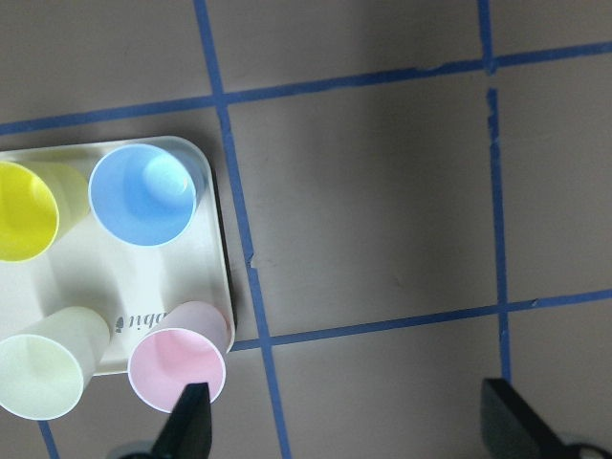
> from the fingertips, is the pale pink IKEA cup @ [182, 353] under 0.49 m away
yep
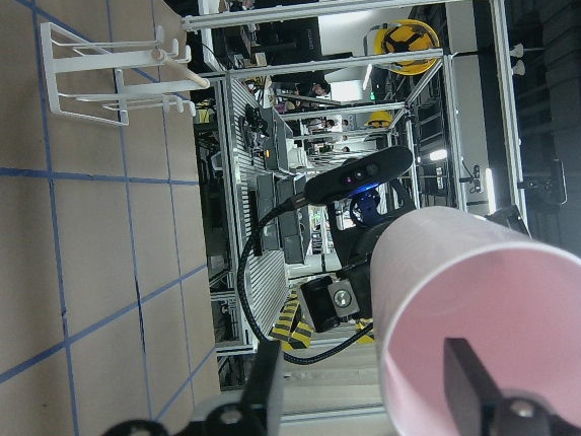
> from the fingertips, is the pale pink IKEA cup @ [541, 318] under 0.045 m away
nope
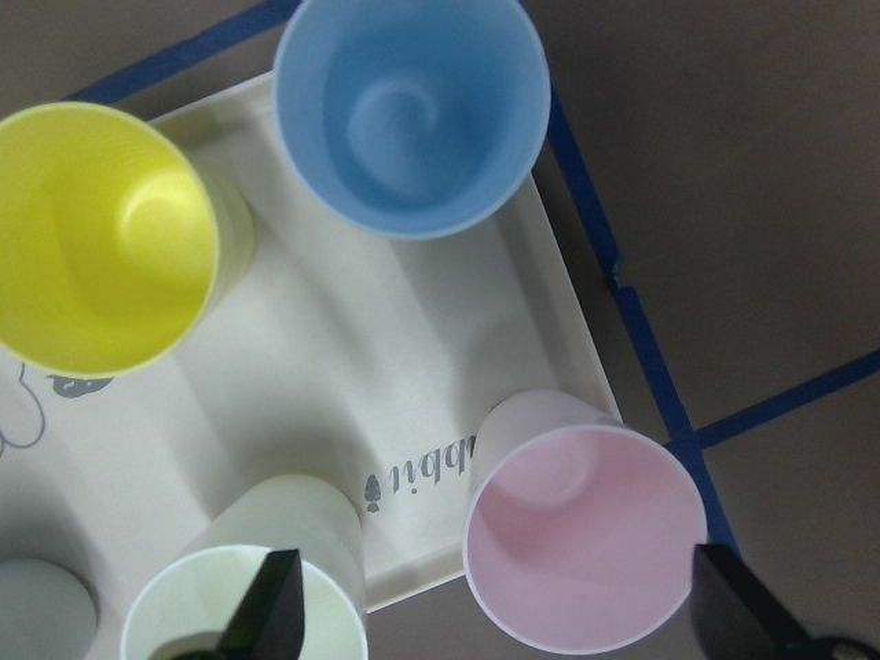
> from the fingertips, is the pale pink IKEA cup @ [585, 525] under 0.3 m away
yep
